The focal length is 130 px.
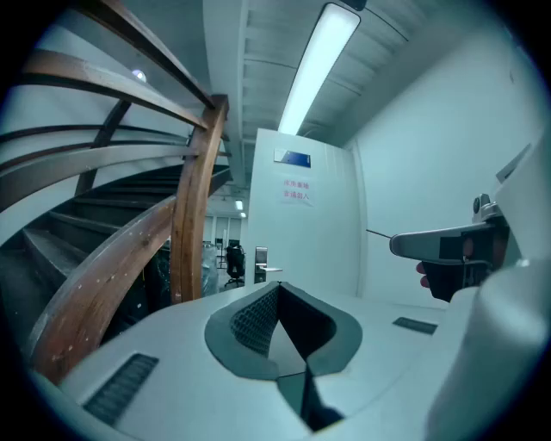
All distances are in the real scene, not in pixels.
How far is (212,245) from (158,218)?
0.959 m

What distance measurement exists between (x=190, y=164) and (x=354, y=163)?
126.6 centimetres

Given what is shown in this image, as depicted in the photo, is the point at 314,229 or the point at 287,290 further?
the point at 314,229

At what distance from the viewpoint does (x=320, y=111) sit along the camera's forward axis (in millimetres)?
1125

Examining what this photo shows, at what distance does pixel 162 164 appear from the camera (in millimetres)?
1794

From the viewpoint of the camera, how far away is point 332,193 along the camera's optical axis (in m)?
0.909

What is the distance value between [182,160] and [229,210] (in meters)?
1.741

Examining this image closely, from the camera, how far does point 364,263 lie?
33.60 inches

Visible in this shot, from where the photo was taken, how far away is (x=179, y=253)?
2.013 ft

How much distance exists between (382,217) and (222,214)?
378.8cm

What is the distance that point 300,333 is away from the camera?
0.072 metres

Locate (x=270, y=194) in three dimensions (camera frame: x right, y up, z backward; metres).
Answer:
(-0.038, 0.158, -0.809)

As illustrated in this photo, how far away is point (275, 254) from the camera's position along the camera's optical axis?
2.530 ft

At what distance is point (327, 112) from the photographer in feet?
3.686

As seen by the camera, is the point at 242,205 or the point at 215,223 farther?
the point at 215,223

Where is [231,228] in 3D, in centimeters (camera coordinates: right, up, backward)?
(-144.4, -30.2, -398.4)

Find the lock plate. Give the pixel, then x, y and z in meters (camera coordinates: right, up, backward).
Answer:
[261,254], at (-0.091, -0.209, -0.749)

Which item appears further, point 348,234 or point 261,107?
point 261,107
